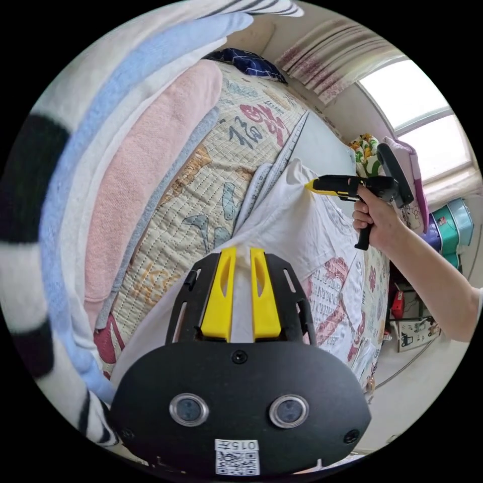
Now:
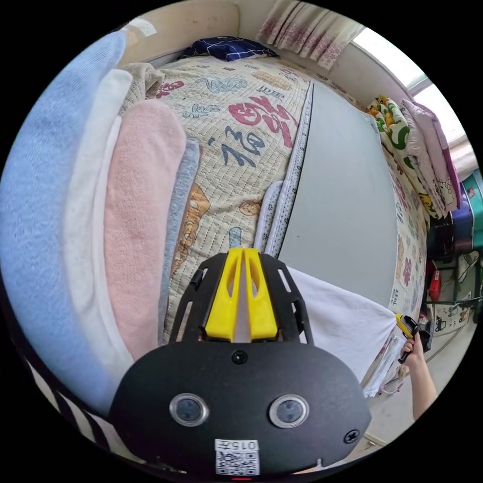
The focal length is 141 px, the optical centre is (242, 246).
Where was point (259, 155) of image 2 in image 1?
[257, 143]
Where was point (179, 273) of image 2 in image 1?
[167, 206]
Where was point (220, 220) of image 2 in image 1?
[218, 173]
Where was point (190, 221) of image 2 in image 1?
[192, 167]
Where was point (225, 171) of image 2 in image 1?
[228, 144]
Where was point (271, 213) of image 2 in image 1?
[261, 182]
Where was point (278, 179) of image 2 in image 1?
[269, 162]
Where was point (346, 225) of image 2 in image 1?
[320, 212]
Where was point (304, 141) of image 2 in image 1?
[292, 145]
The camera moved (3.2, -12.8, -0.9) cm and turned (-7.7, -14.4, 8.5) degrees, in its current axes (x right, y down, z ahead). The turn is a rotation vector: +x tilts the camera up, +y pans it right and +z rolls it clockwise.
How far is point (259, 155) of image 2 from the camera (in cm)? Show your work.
Same point in image 1: (257, 143)
Lens distortion: too large to triangulate
Depth by eye ≈ 28.3 cm
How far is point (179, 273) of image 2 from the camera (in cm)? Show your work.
Same point in image 1: (167, 206)
Lens distortion: too large to triangulate
Depth by eye ≈ 23.4 cm
